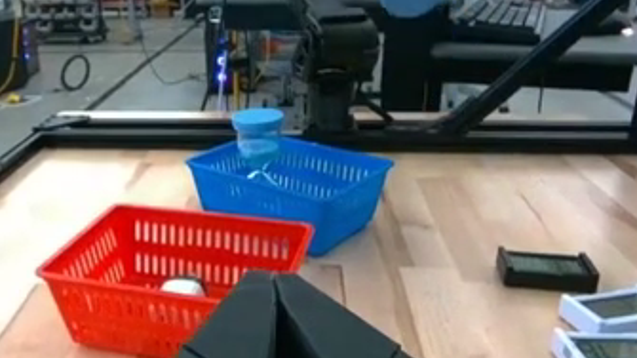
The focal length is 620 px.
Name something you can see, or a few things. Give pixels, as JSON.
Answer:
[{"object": "red bin", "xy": [170, 277]}]

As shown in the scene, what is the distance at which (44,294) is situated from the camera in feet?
1.47

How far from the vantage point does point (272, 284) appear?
9.8cm

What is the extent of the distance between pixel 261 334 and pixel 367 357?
0.55 inches

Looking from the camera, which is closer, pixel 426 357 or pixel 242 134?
pixel 426 357

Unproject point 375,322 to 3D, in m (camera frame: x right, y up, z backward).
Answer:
(0.037, -0.099, -0.434)

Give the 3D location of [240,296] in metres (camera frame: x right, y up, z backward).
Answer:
(-0.012, -0.018, -0.093)

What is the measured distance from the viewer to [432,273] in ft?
1.63

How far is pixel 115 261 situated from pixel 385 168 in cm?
24.3

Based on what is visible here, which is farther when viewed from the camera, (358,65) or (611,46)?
(611,46)

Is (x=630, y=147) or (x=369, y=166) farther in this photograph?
(x=630, y=147)

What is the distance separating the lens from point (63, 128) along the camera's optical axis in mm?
776

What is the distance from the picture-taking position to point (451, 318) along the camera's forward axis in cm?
44.2

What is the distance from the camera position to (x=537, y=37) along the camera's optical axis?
104.9 cm

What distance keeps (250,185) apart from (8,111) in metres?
3.24

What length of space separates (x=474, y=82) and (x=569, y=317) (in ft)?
2.19

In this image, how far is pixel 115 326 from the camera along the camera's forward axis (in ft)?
1.24

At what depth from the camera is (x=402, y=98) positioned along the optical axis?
1.10 metres
